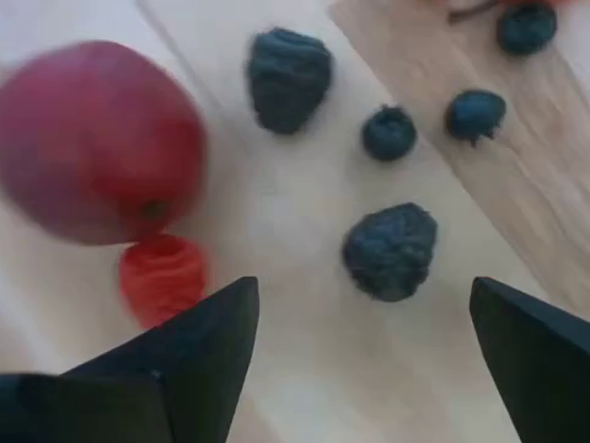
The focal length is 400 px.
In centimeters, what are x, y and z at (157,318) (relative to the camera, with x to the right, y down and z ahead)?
(-3.5, 2.5, 10.7)

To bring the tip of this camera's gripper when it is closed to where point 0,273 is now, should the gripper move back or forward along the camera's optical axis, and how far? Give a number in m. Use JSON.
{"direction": "forward", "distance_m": 0.022}

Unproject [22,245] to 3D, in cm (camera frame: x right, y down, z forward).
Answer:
(-8.2, 0.7, 12.9)

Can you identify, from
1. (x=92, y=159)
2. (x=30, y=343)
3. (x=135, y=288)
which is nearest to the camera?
(x=92, y=159)

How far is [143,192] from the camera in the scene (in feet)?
0.289

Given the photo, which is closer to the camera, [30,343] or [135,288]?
[135,288]

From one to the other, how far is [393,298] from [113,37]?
11.3 cm

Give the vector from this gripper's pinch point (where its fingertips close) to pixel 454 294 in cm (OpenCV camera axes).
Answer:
(2.4, 0.1, 0.1)

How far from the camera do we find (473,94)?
0.101 meters

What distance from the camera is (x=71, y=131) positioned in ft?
0.272

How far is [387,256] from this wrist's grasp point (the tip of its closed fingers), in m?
0.016

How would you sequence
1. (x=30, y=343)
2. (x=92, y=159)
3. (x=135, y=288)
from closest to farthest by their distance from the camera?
1. (x=92, y=159)
2. (x=135, y=288)
3. (x=30, y=343)

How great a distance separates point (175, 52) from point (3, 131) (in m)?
0.055

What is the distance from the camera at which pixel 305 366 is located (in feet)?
0.377

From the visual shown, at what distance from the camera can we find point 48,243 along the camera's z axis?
127 mm

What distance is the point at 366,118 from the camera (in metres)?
0.115

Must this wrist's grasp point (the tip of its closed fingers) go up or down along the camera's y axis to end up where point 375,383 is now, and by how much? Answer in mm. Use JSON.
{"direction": "down", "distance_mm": 26}

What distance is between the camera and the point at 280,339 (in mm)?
116

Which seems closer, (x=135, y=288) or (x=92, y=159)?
(x=92, y=159)

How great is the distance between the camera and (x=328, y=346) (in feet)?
0.375

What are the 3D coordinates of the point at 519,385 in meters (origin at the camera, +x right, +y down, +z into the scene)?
(0.048, 0.035, 0.079)

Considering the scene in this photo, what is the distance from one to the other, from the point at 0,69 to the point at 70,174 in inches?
2.98

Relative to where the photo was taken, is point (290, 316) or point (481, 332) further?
point (290, 316)

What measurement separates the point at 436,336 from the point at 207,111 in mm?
94

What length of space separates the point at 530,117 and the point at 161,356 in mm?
111

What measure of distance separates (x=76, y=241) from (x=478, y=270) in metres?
0.104

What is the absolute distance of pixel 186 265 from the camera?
4.19 inches
